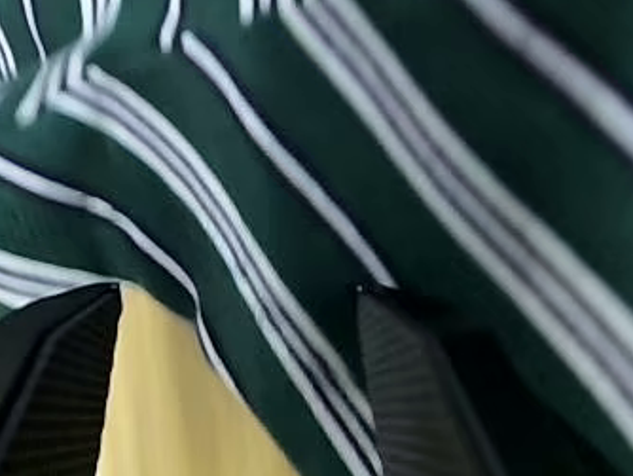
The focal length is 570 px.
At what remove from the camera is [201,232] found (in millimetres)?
110

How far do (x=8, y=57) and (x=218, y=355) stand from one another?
0.291ft

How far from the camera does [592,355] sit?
89mm

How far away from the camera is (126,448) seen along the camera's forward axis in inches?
5.66

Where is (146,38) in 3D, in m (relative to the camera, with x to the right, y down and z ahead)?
(-0.033, -0.039, 0.108)

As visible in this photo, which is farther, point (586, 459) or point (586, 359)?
point (586, 359)

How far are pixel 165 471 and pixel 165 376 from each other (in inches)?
1.08

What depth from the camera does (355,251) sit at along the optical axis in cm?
10.0

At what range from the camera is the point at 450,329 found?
0.259 ft

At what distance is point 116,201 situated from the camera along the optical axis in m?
0.12

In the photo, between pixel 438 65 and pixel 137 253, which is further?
pixel 137 253

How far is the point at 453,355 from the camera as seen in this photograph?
0.07m

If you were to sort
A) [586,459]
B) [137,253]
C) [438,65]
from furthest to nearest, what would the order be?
[137,253]
[438,65]
[586,459]

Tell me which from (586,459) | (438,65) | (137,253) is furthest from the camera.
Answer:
(137,253)

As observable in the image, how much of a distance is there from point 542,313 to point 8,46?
12.7cm

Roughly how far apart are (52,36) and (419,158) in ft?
0.29

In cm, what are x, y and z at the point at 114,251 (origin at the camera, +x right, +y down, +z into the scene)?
(-4.5, 0.3, 12.4)

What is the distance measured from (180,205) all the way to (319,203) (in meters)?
0.03

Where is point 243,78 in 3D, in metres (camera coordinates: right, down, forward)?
(-0.013, -0.028, 0.101)

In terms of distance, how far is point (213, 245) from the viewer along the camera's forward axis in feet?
0.36

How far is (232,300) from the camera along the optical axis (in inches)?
4.36

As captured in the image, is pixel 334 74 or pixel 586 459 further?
pixel 334 74

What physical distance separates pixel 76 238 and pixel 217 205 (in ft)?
0.14
